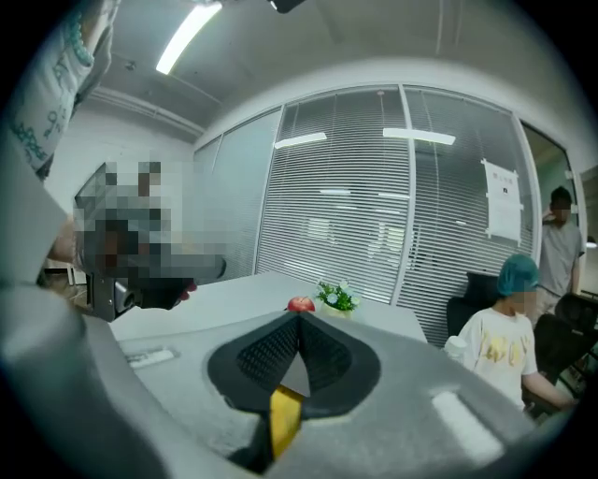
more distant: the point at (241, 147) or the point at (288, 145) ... the point at (241, 147)
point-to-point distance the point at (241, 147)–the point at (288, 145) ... 0.74 m
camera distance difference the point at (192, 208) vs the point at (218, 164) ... 0.31 m
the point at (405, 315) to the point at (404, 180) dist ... 0.79 m
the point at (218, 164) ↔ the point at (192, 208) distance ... 0.89 m
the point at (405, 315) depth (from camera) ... 0.59 m
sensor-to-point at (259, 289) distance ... 0.75 m
